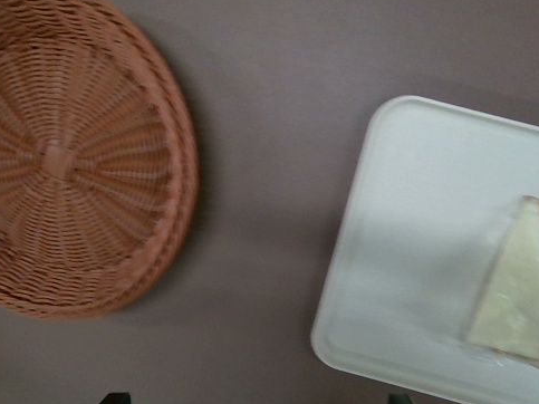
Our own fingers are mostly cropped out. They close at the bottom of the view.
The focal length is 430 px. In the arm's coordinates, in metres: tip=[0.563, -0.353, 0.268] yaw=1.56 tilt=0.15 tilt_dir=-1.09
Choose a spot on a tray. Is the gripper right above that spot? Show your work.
Tray: at (444, 171)
Spot straight below the gripper: (316, 251)
Offset right in the image ~ 0.114 m
Offset up in the image ~ 0.076 m
Image right, in the arm's axes = (cos(yaw), sin(yaw)) = (cos(1.56), sin(1.56)) = (0.011, 1.000)
Image up, in the arm's axes = (-sin(yaw), cos(yaw)) = (-1.000, 0.011)
Move = offset right * image right + offset up * image up = 0.114 * (0.011, 1.000) + 0.076 * (-1.000, 0.011) = (-0.075, 0.115) m
New position = tip + move = (0.563, -0.353) + (-0.075, 0.115) = (0.488, -0.238) m
Distance to move = sqrt((-0.075)**2 + 0.115**2) = 0.137 m
Lined up (within 0.02 m)? 0.137 >= 0.02, so no
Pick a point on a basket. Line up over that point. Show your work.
Basket: at (67, 170)
Spot straight below the gripper: (316, 251)
Offset right in the image ~ -0.242 m
Offset up in the image ~ 0.079 m
Image right, in the arm's axes = (cos(yaw), sin(yaw)) = (cos(1.56), sin(1.56)) = (0.011, 1.000)
Image up, in the arm's axes = (-sin(yaw), cos(yaw)) = (-1.000, 0.011)
Move = offset right * image right + offset up * image up = -0.242 * (0.011, 1.000) + 0.079 * (-1.000, 0.011) = (-0.082, -0.241) m
New position = tip + move = (0.563, -0.353) + (-0.082, -0.241) = (0.481, -0.594) m
Distance to move = sqrt((-0.082)**2 + (-0.241)**2) = 0.255 m
Lined up before moving (within 0.02 m)? 0.255 >= 0.02, so no
